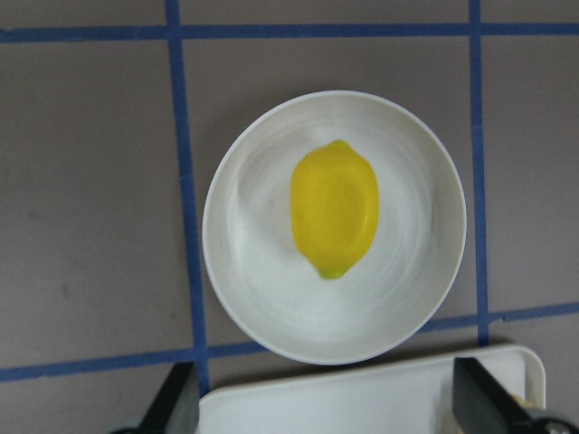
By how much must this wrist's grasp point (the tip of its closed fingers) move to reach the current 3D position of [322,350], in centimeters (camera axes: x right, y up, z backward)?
(1.2, -4.4, -16.1)

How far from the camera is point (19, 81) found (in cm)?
29.0

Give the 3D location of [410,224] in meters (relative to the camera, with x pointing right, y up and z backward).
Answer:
(0.095, -0.006, -0.335)

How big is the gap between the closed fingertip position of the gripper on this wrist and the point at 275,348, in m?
0.154

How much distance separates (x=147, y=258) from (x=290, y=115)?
0.492 feet

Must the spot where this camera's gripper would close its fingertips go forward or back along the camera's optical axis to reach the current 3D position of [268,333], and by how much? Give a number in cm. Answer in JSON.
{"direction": "forward", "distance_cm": 15.3}

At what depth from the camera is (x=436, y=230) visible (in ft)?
1.095

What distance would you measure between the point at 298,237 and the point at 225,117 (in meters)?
0.107

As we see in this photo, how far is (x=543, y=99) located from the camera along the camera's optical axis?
34.7 cm

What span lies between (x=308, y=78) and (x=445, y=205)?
14.4 cm

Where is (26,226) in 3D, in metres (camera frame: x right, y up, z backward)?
(-0.189, -0.007, -0.300)

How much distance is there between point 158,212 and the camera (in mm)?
312

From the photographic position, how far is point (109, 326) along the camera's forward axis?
31.5cm

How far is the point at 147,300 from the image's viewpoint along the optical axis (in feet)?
1.041

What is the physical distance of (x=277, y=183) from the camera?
0.318 metres

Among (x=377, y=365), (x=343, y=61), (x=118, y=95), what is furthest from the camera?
(x=377, y=365)

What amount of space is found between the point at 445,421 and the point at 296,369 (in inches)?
5.53

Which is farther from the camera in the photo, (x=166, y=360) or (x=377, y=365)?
(x=377, y=365)

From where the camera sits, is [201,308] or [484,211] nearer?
[201,308]

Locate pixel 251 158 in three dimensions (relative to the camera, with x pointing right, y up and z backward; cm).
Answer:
(-2.9, 4.3, -30.7)

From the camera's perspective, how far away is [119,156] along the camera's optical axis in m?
0.304

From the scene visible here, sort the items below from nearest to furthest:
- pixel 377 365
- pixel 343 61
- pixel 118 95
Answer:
pixel 118 95 < pixel 343 61 < pixel 377 365

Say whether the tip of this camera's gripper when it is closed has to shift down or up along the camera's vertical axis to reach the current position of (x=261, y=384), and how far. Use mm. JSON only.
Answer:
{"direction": "down", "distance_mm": 75}

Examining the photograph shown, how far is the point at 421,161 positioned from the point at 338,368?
0.589 ft

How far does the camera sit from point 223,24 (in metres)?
0.306

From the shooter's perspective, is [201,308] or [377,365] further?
[377,365]

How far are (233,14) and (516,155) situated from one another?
0.251m
